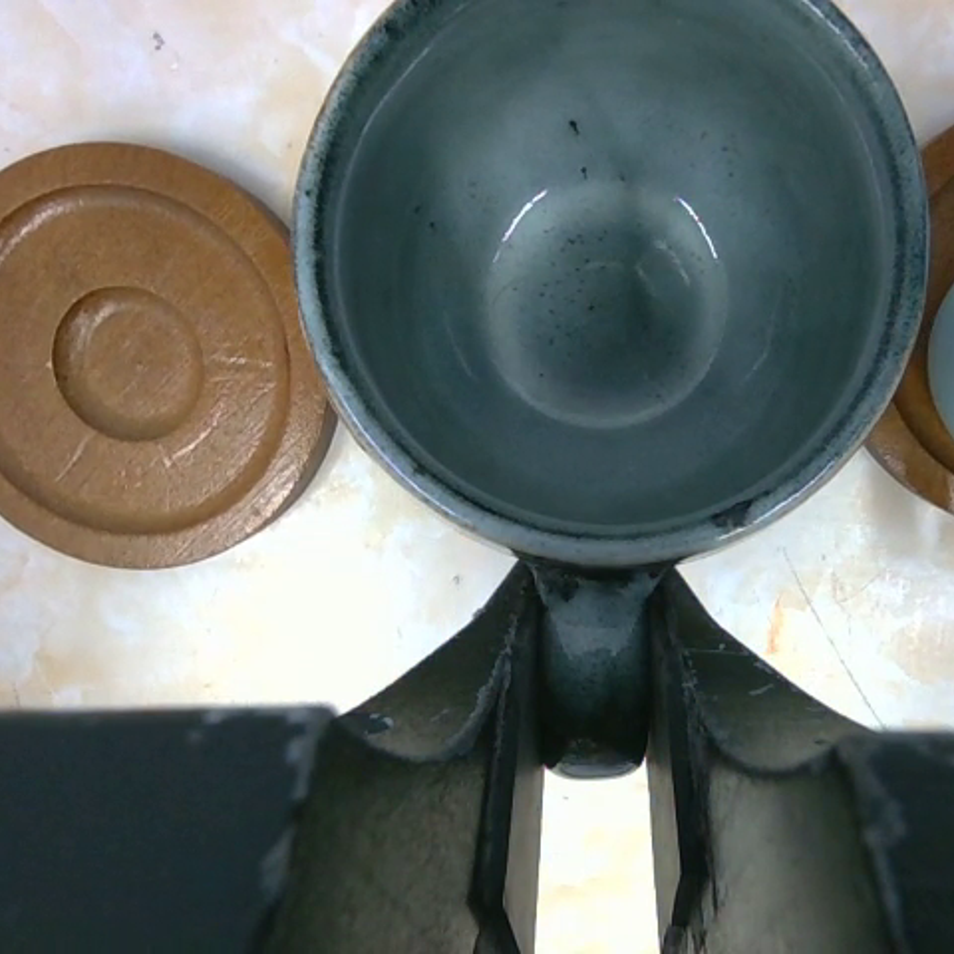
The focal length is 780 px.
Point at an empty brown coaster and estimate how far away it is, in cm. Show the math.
Pixel: (128, 358)
Edge pixels: (141, 146), (141, 567)
Size in pixels = 567 - 146 = 421 px
Actual size ≈ 10.9 cm
Distance from the camera = focal length · actual size / size in pixels = 780 · 10.9 / 421 = 20.2 cm
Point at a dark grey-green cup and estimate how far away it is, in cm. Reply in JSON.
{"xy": [615, 259], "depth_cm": 12.6}
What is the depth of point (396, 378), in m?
0.106
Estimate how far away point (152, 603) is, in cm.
22.1
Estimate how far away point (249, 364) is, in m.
0.200
